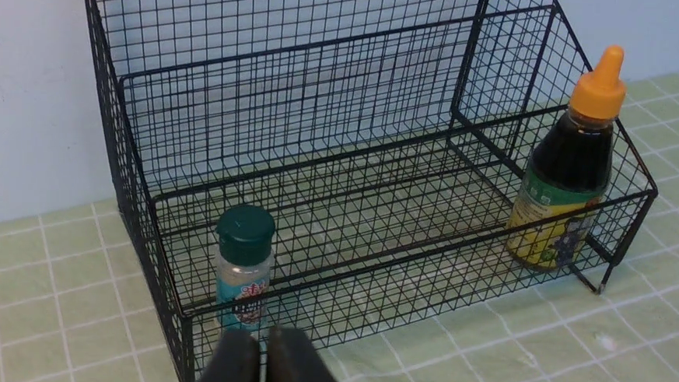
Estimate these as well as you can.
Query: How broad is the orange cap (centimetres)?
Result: Just about 2.8 cm.
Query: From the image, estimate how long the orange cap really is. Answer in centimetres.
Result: My estimate is 4.9 cm.
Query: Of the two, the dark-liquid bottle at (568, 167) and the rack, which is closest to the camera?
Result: Pretty sure it's the dark-liquid bottle.
